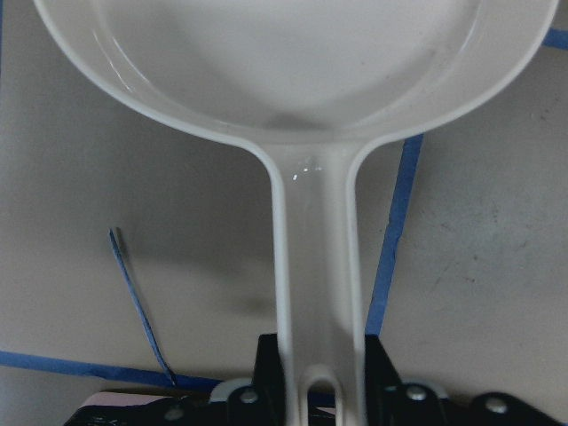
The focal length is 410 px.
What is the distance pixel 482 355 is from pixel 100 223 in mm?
253

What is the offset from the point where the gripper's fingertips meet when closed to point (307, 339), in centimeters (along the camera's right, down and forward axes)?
(-0.5, -1.4, -1.8)

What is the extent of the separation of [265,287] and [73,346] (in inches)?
4.96

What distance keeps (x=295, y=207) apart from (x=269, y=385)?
2.38 inches

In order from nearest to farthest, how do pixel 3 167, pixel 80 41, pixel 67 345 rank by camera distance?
pixel 80 41 < pixel 3 167 < pixel 67 345

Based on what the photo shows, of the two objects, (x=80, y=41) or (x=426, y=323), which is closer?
(x=80, y=41)

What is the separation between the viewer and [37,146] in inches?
9.21

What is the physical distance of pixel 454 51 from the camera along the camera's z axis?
20.2 centimetres

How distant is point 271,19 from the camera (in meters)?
0.198

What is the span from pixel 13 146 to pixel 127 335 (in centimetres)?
12.9

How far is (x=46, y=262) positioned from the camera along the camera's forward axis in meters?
0.246

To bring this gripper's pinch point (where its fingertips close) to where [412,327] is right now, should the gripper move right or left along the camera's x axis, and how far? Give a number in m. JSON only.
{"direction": "right", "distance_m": 0.067}

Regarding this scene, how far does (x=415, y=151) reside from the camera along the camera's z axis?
24.1cm

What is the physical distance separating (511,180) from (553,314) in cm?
9.3

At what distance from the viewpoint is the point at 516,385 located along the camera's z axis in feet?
0.889

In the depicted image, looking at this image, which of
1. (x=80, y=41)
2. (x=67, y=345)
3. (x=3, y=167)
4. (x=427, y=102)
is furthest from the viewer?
(x=67, y=345)

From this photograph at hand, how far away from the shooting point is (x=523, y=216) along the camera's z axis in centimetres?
25.1

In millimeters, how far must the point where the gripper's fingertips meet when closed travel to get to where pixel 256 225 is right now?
104

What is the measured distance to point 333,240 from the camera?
147 mm

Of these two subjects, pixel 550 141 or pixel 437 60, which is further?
pixel 550 141

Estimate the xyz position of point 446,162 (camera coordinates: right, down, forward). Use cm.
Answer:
(9.5, -3.1, 24.3)

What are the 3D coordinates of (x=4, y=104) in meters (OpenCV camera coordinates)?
(-0.157, -0.062, 0.229)

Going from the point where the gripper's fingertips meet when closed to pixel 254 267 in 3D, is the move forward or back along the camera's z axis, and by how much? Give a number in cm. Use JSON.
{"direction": "forward", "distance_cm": 9.0}

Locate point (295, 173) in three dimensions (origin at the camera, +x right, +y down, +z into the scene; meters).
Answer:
(0.003, -0.015, 0.150)

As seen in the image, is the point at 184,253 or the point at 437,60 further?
the point at 184,253

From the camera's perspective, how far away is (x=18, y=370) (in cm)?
25.8

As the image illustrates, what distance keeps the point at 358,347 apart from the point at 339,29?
0.149 m
